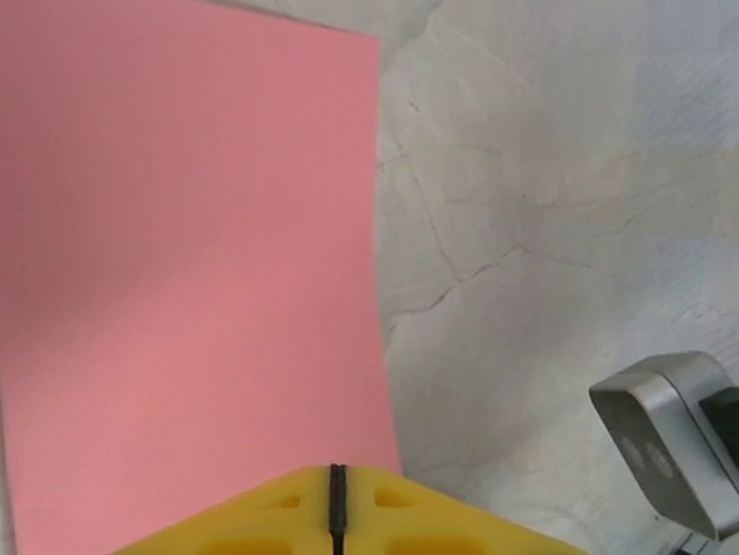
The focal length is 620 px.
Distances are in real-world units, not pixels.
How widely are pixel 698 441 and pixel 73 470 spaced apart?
0.471ft

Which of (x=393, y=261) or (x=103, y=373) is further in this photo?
(x=393, y=261)

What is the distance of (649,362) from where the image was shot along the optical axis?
0.179 meters

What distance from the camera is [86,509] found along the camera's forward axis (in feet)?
0.415

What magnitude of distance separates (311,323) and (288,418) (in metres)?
0.026

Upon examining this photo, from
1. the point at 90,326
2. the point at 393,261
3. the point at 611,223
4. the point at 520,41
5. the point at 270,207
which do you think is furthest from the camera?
the point at 611,223

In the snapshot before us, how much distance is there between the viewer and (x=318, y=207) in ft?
0.516

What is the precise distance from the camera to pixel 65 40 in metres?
0.107

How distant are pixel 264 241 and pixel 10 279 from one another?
2.23 inches

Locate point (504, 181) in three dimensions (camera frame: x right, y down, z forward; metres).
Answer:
(0.046, -0.033, 0.216)

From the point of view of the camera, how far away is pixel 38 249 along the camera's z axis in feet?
0.362

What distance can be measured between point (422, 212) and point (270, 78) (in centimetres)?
6.6

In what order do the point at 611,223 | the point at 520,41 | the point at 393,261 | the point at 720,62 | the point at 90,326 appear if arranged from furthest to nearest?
the point at 720,62 → the point at 611,223 → the point at 520,41 → the point at 393,261 → the point at 90,326

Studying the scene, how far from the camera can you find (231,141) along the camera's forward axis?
13.5 cm

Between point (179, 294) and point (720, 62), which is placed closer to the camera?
point (179, 294)

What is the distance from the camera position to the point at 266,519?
0.073 metres

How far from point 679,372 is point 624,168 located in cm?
14.9

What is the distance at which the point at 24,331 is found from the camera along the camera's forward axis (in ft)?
0.364

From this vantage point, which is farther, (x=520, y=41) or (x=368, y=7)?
(x=520, y=41)

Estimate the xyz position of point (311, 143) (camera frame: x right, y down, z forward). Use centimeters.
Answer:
(-1.4, -3.3, 15.2)

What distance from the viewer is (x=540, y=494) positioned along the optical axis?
0.283 m

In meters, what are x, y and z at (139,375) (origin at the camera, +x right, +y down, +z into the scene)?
(-0.049, 0.021, 0.130)

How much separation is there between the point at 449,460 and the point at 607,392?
0.225ft
